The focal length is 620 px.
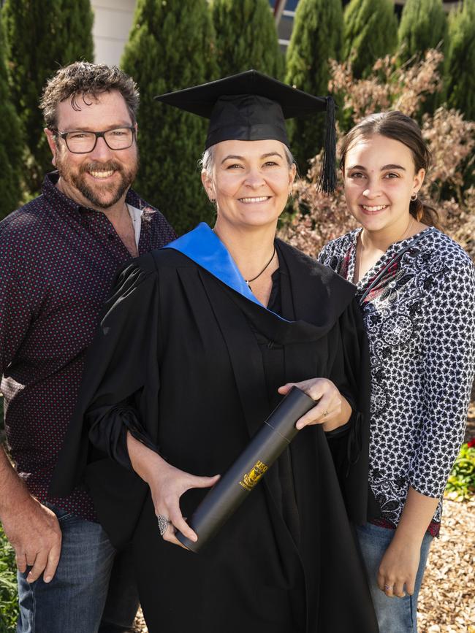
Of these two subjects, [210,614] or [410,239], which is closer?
[210,614]

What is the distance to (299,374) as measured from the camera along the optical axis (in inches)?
76.2

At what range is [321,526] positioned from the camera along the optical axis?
6.64 feet

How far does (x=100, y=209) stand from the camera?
2.34 meters

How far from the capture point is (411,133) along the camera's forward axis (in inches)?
92.7

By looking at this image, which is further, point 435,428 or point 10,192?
point 10,192

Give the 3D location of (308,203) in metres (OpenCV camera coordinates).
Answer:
(0.69, -1.09, 6.01)

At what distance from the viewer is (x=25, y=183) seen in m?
6.92

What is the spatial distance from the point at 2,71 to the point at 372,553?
18.5 ft

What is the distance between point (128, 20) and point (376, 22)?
3551 mm

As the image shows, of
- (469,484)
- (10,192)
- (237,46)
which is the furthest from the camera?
(237,46)

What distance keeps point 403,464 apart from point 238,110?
132 centimetres

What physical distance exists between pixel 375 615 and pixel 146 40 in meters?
6.34

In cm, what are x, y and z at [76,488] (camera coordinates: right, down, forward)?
(-55, 59, 213)

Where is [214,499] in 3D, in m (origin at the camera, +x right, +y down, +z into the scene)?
(-0.06, 0.48, 1.62)

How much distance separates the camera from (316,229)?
219 inches

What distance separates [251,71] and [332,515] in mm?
1435

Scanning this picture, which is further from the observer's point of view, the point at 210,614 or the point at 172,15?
the point at 172,15

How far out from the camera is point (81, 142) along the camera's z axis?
7.52ft

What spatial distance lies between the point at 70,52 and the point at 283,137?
5.18m

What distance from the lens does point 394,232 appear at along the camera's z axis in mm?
2373

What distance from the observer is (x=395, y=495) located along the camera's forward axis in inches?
84.9

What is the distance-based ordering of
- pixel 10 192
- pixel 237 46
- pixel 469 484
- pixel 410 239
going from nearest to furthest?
pixel 410 239, pixel 469 484, pixel 10 192, pixel 237 46
